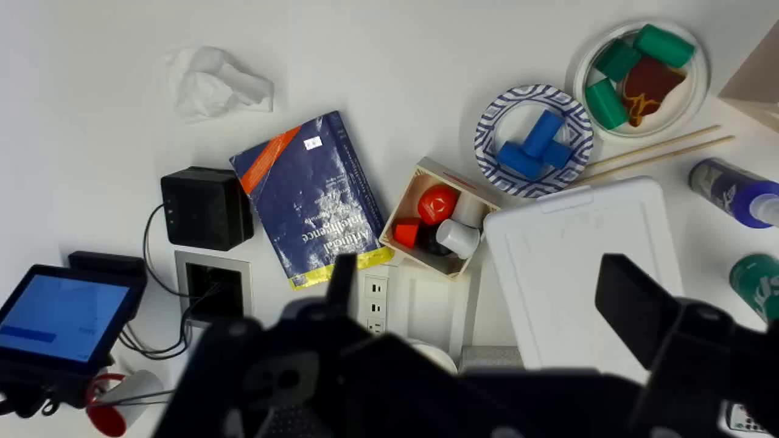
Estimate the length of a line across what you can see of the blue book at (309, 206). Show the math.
Real size ≈ 18.3 cm
Opposite edges: (263, 226), (368, 182)
Size in pixels = √((368 − 263)² + (226 − 182)²) = 114 px
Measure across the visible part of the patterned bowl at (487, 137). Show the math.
Real size ≈ 14.9 cm
Opposite edges: (475, 156), (591, 124)
Size in pixels = √((591 − 475)² + (156 − 124)²) = 120 px
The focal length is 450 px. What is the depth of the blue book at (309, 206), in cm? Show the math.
Distance = focal length × real size ÷ size in pixels = 450 × 18.3 ÷ 114 = 72.2 cm
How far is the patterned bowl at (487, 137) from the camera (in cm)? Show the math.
Distance = focal length × real size ÷ size in pixels = 450 × 14.9 ÷ 120 = 55.9 cm
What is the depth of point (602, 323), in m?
0.557
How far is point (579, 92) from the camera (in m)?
0.572
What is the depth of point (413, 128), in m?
0.655
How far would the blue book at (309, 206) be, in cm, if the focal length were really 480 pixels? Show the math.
Distance = focal length × real size ÷ size in pixels = 480 × 18.3 ÷ 114 = 77.1 cm
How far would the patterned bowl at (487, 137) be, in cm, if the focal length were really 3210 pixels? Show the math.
Distance = focal length × real size ÷ size in pixels = 3210 × 14.9 ÷ 120 = 398.6 cm
